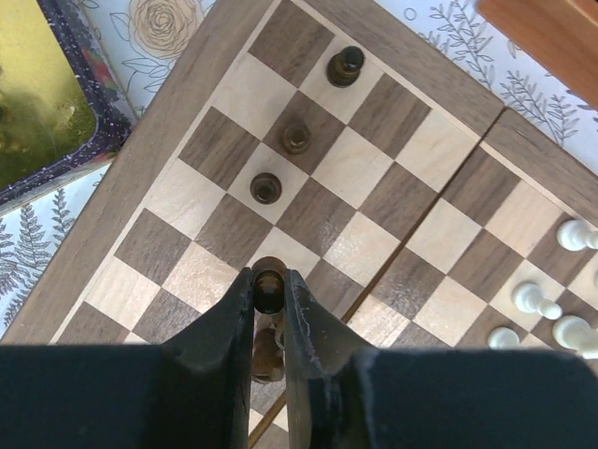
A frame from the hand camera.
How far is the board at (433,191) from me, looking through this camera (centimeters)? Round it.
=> Depth: 20 centimeters.
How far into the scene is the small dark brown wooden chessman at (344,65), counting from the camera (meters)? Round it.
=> Looks like 0.17 meters.
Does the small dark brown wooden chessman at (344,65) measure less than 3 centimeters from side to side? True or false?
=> true
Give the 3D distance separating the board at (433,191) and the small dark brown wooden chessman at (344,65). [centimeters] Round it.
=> Somewhere around 8 centimeters.
